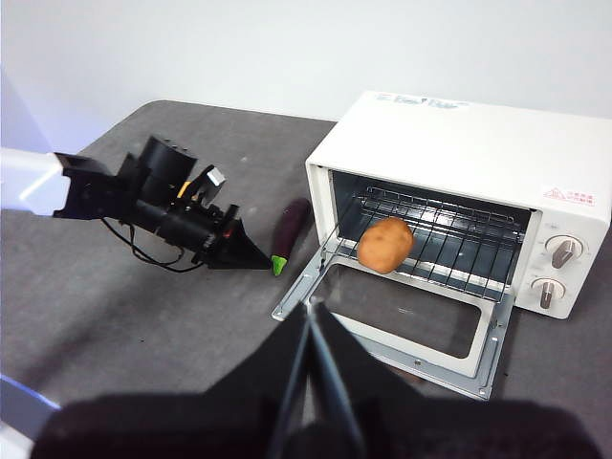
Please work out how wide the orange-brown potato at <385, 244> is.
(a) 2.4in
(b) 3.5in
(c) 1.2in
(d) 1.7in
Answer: (a) 2.4in
